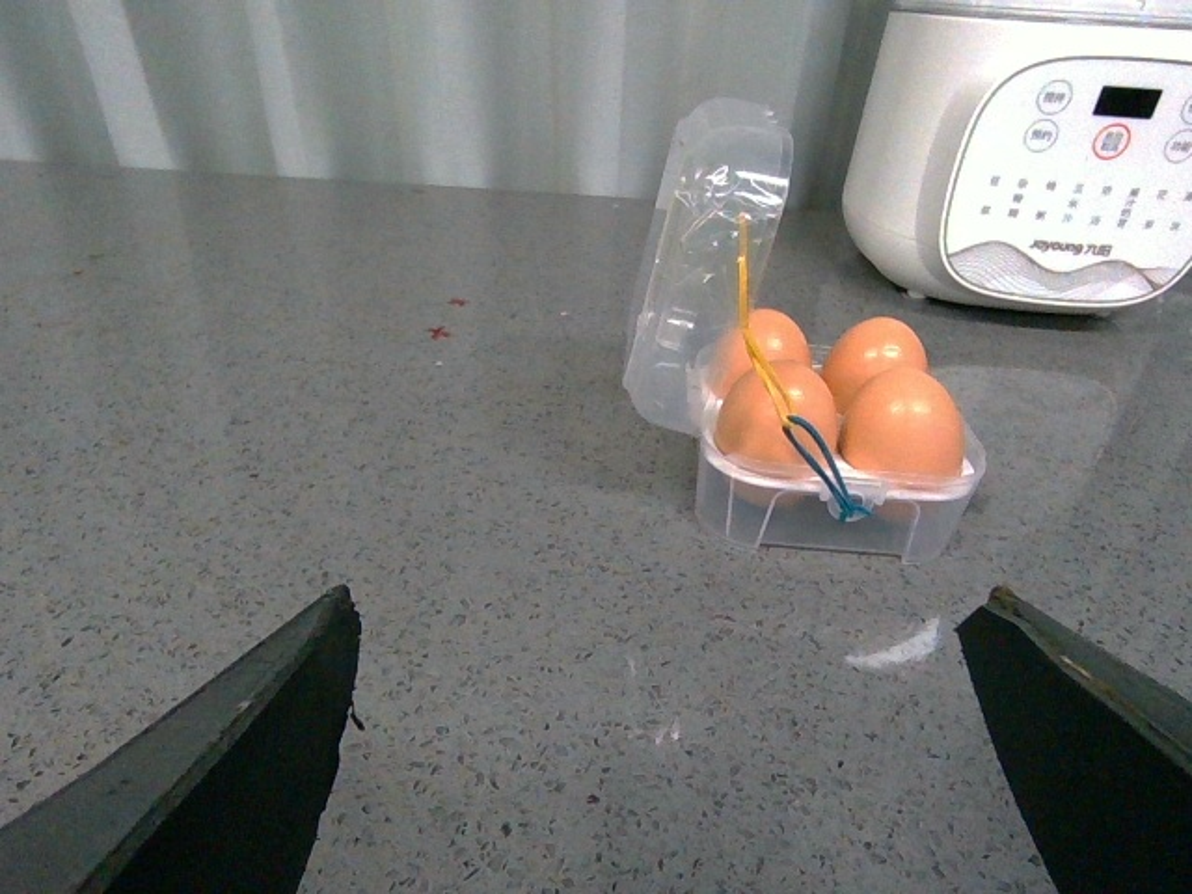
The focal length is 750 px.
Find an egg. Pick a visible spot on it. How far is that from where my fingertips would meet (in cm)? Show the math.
Where the fingertips would meet: at (660, 614), depth ≈ 10.2 cm
Egg: at (904, 427), depth ≈ 24.8 cm
Ahead = object depth - fingertip depth = 24.8 - 10.2 = 14.6 cm
Right of the fingertips ≈ 9.5 cm
Down from the fingertips ≈ -3.2 cm
Straight-line distance = √(ahead² + right² + down²) = √(14.6² + 9.5² + (-3.2)²) = 17.7 cm
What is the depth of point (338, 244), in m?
0.549
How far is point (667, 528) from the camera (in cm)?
27.6
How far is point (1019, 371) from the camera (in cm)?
41.6
